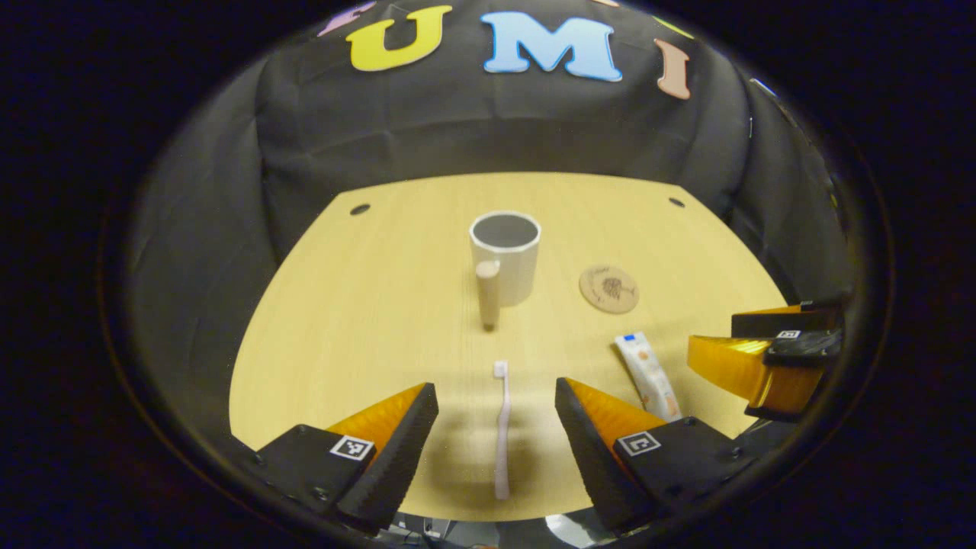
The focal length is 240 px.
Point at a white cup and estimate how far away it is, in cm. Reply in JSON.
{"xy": [506, 231], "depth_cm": 31.6}
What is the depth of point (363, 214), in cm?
54.0
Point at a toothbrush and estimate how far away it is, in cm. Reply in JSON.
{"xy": [499, 363], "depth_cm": 25.9}
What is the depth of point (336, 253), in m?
0.432
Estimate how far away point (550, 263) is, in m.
0.377
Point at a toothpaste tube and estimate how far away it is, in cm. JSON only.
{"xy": [656, 391], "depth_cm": 18.8}
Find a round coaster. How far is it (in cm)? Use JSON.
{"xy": [608, 287], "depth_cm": 32.9}
